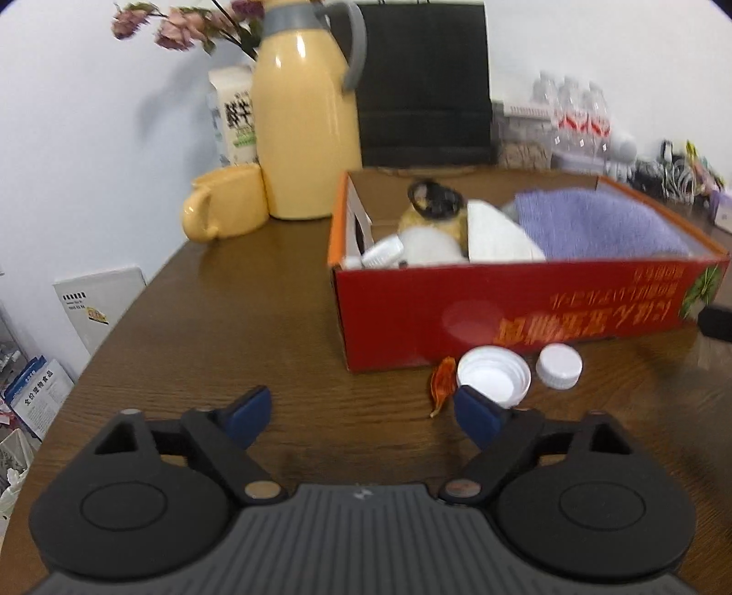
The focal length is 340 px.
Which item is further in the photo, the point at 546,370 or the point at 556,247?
the point at 556,247

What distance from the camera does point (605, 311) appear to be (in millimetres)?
177

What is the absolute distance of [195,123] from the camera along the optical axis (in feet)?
1.861

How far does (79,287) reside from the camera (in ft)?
2.516

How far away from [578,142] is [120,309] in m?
1.227

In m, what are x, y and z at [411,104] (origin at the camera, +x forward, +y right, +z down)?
(0.473, 0.076, -0.321)

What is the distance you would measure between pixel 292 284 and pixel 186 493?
25.1 cm

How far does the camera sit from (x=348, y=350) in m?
0.188

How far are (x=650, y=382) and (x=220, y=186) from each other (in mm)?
463

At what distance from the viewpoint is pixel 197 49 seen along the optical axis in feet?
1.566

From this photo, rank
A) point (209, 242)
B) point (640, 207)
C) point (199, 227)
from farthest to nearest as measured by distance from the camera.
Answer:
point (209, 242)
point (199, 227)
point (640, 207)

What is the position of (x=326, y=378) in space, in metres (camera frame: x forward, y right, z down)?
(0.202, -0.023, 0.044)

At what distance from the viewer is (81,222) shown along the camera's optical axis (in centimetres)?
66.5

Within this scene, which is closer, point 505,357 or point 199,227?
point 505,357

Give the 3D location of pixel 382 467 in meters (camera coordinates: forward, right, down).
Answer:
(0.150, 0.009, 0.077)

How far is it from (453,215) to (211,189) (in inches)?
11.46

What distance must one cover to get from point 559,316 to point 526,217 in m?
0.116

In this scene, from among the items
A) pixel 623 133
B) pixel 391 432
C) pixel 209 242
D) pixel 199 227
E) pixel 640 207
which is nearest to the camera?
pixel 391 432

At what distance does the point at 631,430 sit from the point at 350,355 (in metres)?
0.173

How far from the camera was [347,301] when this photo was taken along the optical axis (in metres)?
0.168

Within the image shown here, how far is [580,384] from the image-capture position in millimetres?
174

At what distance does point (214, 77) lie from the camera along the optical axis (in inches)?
15.48
